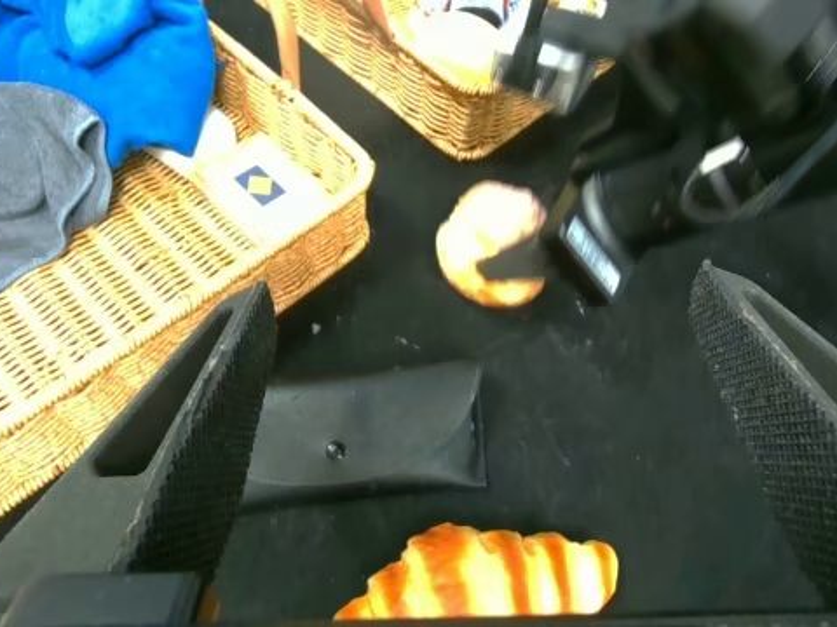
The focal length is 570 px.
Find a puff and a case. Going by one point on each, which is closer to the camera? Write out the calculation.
Puff: pixel (490, 244), depth: about 33.4 cm
Case: pixel (361, 448), depth: about 29.4 cm
Depths: 29.4 < 33.4
Answer: case
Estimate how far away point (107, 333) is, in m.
0.334
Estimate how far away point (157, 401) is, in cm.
8.7
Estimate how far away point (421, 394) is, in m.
0.307
